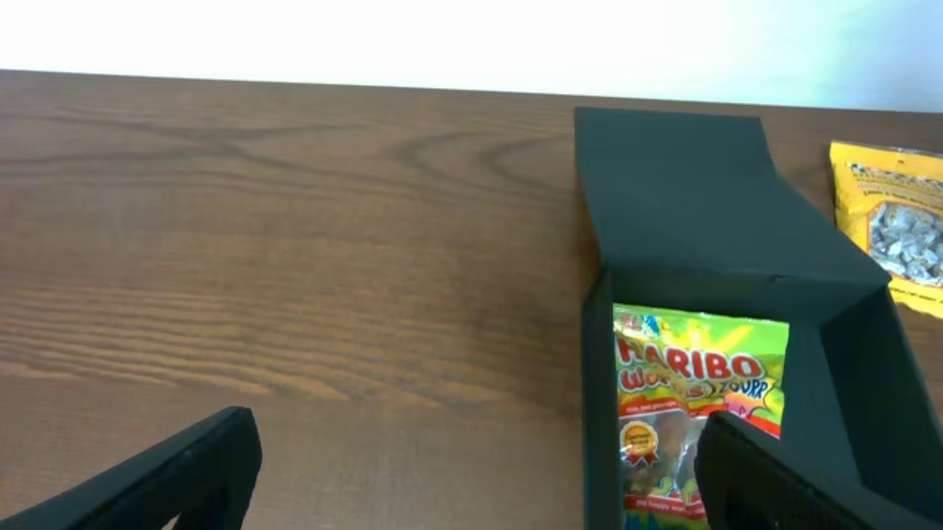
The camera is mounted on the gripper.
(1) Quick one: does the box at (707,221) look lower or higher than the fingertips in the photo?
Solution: higher
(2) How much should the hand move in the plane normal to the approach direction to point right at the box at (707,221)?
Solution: right: 7.4in; down: 2.5in
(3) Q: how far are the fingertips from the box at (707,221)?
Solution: 13.8in
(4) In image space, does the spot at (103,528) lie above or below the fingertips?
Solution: below
